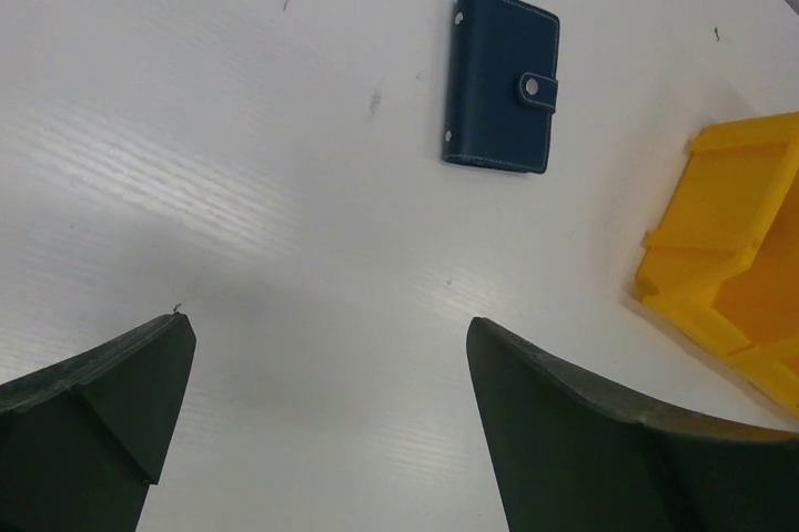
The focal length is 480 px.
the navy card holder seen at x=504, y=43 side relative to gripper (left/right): right
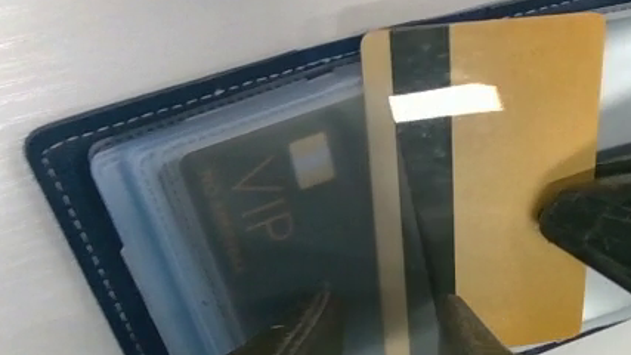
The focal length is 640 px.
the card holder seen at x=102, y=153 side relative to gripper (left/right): left
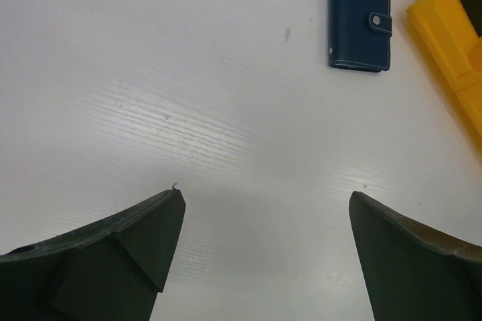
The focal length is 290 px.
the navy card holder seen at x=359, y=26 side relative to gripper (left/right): right
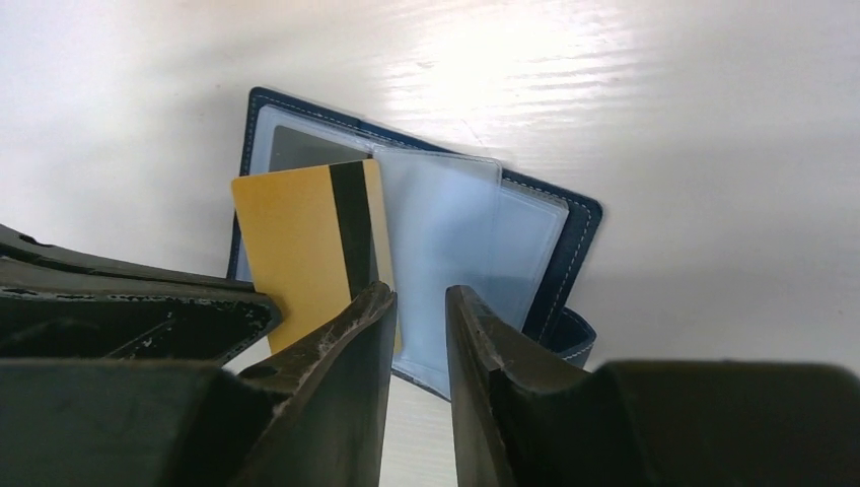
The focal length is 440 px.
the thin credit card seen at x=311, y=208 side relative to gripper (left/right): left
